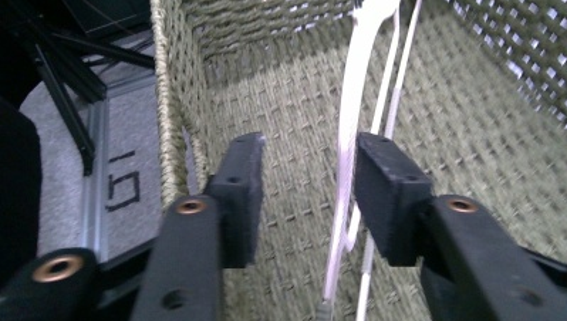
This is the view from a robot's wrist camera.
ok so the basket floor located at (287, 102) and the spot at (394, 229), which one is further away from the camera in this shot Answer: The basket floor located at (287, 102)
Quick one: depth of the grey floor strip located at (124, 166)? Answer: Approx. 104.2 cm
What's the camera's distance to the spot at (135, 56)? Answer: Approx. 112.7 cm
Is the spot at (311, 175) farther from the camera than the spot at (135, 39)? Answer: No
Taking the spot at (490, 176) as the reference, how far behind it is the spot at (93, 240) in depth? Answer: Approx. 71.3 cm
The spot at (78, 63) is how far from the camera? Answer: Approx. 110.1 cm
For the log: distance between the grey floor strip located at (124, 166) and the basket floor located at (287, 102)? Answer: Approx. 94.4 cm
